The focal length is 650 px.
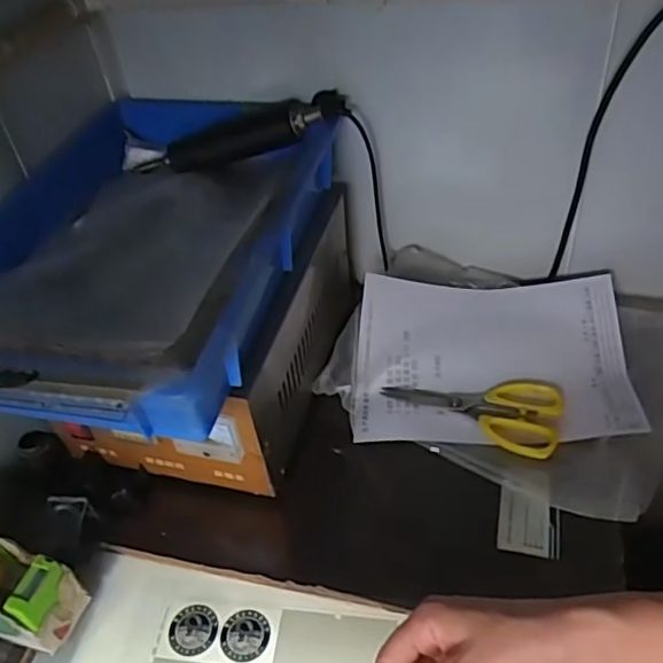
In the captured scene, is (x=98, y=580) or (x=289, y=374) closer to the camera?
(x=98, y=580)

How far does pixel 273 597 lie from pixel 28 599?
7.74 inches

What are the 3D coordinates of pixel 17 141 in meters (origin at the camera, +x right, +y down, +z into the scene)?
(-0.301, -0.182, 0.623)

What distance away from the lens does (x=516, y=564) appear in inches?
24.12

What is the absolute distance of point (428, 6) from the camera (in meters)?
0.582

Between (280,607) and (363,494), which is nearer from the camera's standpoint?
(280,607)

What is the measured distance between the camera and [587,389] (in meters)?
0.699

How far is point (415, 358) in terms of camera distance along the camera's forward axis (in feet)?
2.394

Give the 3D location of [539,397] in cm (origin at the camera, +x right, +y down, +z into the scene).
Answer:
(22.1, 7.0, 68.9)

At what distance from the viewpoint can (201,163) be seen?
0.712 meters

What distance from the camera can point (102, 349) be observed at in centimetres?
46.0

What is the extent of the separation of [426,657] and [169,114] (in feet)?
1.995

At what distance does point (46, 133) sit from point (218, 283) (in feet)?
0.956

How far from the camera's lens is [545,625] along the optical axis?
13.60 inches

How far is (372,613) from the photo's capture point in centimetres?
55.0

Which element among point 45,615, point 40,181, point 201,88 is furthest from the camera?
point 201,88

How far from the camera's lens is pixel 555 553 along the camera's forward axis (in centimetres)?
58.2

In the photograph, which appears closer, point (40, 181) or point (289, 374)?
point (40, 181)

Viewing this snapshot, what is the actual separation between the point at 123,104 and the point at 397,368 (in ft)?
1.394

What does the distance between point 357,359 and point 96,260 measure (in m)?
0.291

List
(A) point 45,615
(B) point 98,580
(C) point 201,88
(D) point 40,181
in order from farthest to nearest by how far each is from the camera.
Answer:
(C) point 201,88 → (D) point 40,181 → (B) point 98,580 → (A) point 45,615

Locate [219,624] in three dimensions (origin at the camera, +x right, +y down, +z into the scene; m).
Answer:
(-0.095, 0.248, 0.549)

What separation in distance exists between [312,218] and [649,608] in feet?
1.524
